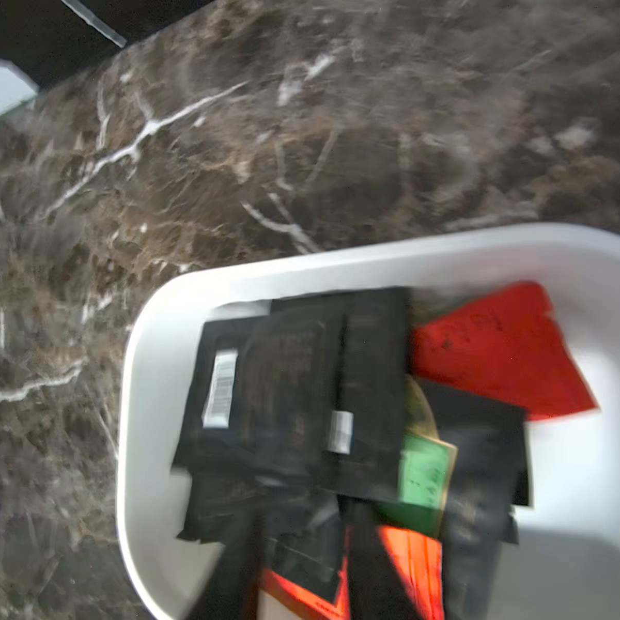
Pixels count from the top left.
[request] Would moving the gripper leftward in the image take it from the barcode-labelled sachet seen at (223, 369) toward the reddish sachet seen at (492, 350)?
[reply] No
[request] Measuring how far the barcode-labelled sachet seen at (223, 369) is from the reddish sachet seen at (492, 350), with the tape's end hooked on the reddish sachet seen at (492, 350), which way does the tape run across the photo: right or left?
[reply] Left
